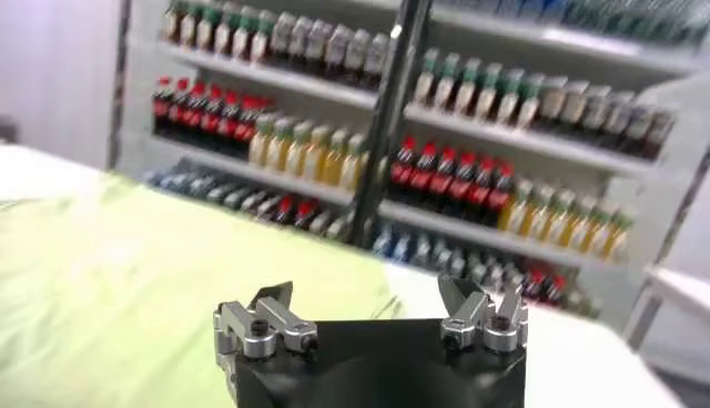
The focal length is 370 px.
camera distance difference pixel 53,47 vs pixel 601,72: 94.3 cm.
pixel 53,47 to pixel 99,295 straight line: 256.3 cm.
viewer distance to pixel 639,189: 124.4 cm.
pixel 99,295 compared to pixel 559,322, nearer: Pixel 99,295.
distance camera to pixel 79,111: 220.6 cm.
